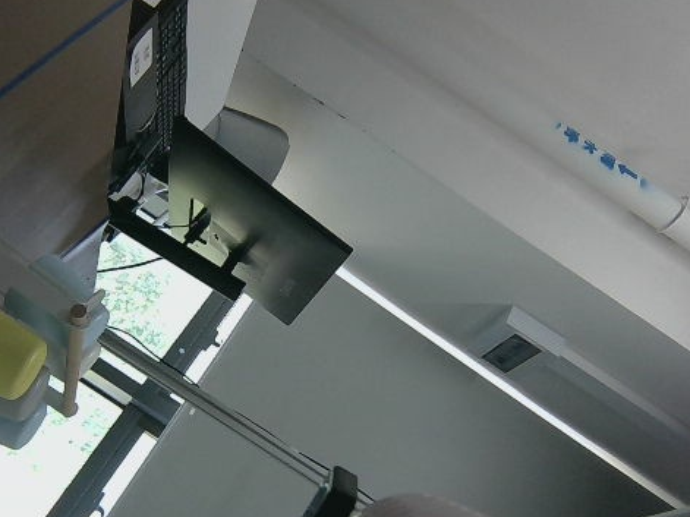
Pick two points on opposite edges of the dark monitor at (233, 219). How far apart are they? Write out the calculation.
Physical size ≈ 31.3 cm
Edges: (169, 170), (321, 287)
Size in the image = √((321 - 169)² + (287 - 170)²) = 192 px
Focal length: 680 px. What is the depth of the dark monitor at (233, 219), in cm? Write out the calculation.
Distance = focal length · physical size / size in the image = 680 · 31.3 / 192 = 110.9 cm
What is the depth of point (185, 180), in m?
1.102
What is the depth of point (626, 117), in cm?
255.2
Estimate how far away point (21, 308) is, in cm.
66.8
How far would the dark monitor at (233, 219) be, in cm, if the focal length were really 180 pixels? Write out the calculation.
Distance = focal length · physical size / size in the image = 180 · 31.3 / 192 = 29.3 cm
